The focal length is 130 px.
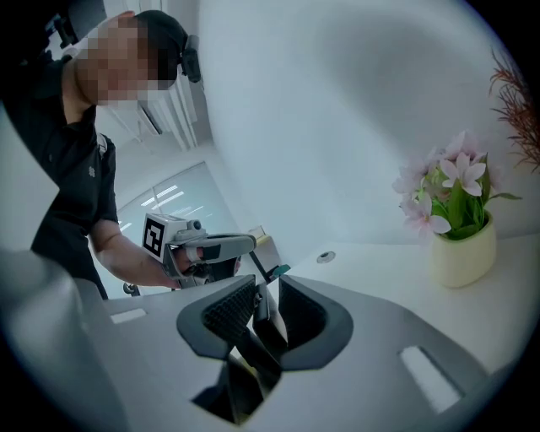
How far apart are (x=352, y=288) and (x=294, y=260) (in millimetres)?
1033

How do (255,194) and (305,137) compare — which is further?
(255,194)

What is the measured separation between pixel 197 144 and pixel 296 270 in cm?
256.4

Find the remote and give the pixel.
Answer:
(267, 328)

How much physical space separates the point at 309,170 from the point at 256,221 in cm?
157.6

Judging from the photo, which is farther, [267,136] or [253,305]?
[267,136]

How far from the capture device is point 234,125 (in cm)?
88.1

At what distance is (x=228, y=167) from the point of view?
1866mm

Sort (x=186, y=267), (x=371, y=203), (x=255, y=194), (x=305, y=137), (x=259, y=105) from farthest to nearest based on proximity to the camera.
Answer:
(x=255, y=194) → (x=259, y=105) → (x=305, y=137) → (x=371, y=203) → (x=186, y=267)

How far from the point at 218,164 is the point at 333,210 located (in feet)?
7.073

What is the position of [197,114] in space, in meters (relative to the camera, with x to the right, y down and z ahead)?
(-1.119, -1.552, 1.523)

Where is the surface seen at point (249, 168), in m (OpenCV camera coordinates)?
(-0.178, -0.397, 1.062)

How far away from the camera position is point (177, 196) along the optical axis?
6.214 ft

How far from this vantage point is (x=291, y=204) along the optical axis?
72.0 centimetres

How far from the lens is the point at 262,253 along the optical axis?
1819 millimetres

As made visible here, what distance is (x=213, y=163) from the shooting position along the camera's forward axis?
6.712 feet

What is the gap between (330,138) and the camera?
31.0 centimetres

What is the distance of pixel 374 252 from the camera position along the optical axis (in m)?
0.277
